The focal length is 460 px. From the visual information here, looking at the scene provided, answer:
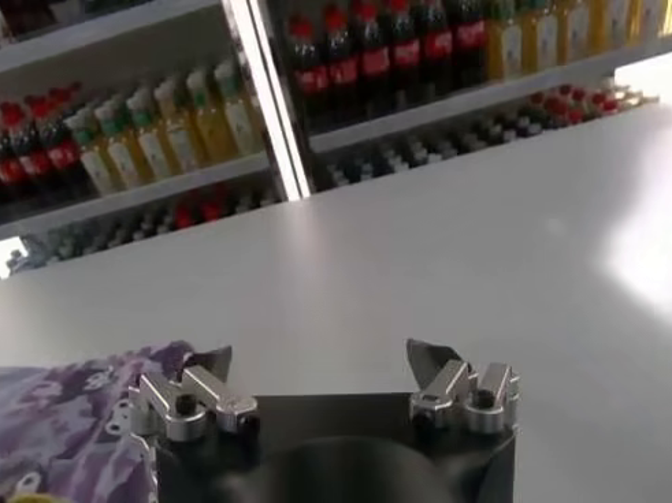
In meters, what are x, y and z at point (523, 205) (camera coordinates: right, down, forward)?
(0.171, -0.042, 0.426)

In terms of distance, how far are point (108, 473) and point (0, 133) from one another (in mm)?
1074

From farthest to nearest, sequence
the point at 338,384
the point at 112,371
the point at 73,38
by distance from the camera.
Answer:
the point at 73,38 → the point at 112,371 → the point at 338,384

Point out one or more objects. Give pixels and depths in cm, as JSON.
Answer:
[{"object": "printed cloth", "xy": [3, 416], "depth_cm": 33.1}]

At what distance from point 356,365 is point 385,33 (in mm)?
891

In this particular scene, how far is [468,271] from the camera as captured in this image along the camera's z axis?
358mm

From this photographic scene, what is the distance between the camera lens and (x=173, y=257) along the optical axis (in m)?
0.50

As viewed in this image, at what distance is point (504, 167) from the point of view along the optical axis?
0.50 meters

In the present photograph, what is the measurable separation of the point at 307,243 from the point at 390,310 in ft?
0.48

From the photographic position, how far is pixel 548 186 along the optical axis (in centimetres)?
44.7

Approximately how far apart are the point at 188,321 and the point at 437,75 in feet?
2.83

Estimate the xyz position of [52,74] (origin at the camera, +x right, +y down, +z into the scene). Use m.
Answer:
(-0.808, -0.505, 1.243)

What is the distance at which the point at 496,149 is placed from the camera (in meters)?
0.55

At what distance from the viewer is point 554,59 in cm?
103.0

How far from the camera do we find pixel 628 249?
1.117 feet

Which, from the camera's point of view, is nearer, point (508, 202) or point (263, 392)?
point (263, 392)

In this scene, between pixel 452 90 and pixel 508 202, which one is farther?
pixel 452 90

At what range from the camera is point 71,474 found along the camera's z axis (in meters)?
0.26
